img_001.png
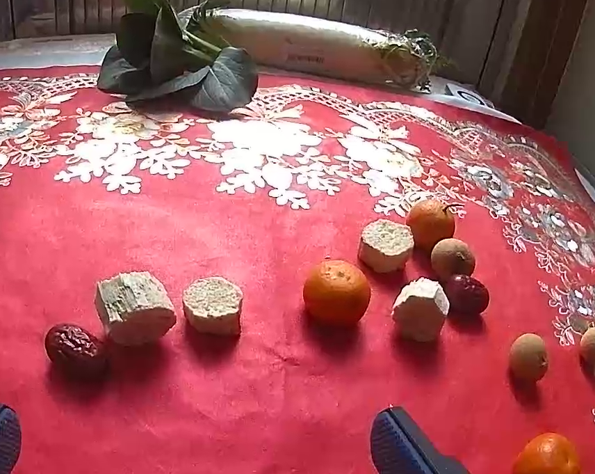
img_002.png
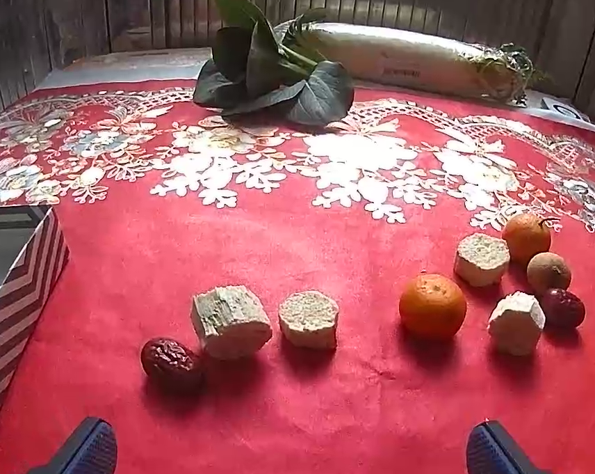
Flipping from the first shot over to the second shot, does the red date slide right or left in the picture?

Right

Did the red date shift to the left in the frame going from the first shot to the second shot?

No

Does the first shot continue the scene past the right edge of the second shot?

Yes

